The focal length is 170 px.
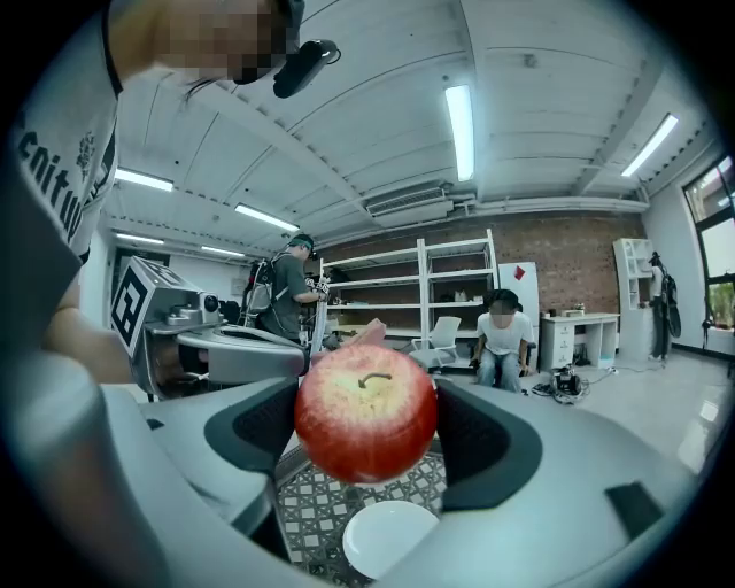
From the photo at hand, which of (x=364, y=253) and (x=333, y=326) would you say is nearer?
(x=333, y=326)

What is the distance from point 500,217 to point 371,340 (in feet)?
8.843

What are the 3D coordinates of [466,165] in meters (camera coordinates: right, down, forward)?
(0.985, -1.268, 1.377)

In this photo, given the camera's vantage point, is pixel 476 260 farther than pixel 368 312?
No

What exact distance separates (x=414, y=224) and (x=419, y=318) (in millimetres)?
1572

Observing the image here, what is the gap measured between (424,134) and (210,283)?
5.735 m

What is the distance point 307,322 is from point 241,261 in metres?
3.063

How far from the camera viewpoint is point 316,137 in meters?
1.333

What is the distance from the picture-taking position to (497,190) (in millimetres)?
2059

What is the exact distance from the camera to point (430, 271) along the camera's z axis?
99.96 inches

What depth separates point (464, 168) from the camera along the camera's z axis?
4.631 feet

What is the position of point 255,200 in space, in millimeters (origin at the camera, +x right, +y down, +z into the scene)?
(-1737, -1386, 2167)

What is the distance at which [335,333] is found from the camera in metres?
2.387

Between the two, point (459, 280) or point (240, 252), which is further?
point (240, 252)

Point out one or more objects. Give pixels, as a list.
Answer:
- seated person (503,339)
- white plate (388,536)
- apple (368,410)

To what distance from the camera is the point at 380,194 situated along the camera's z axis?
2.361 meters

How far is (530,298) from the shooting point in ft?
5.290

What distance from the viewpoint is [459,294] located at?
2112mm
